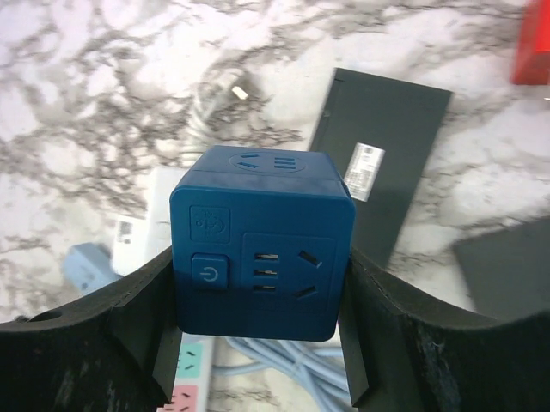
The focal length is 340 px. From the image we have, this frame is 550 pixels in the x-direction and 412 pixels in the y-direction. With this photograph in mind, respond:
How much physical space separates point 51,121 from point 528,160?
0.567 meters

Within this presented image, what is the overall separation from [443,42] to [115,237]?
0.390m

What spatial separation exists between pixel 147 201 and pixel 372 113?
0.275 m

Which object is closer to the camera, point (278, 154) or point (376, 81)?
point (278, 154)

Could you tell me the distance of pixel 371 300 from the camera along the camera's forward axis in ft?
0.302

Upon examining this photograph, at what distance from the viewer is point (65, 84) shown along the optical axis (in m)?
0.462

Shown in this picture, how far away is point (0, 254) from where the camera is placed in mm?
514

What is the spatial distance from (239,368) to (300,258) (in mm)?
294

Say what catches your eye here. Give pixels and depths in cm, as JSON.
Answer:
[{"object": "dark blue plastic cube plug", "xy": [262, 232], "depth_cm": 10.5}]

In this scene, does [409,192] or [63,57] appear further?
[63,57]

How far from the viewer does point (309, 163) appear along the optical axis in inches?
5.31

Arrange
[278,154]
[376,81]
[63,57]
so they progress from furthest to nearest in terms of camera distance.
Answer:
[63,57]
[376,81]
[278,154]

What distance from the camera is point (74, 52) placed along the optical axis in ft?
1.499

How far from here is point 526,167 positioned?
0.261 metres

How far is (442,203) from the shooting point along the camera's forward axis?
28.4 cm

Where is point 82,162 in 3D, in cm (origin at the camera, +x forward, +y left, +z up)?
(44.7, 26.1, 6.1)

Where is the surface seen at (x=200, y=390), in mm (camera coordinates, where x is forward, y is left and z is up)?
(329, 76, -180)

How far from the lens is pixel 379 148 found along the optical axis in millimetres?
279
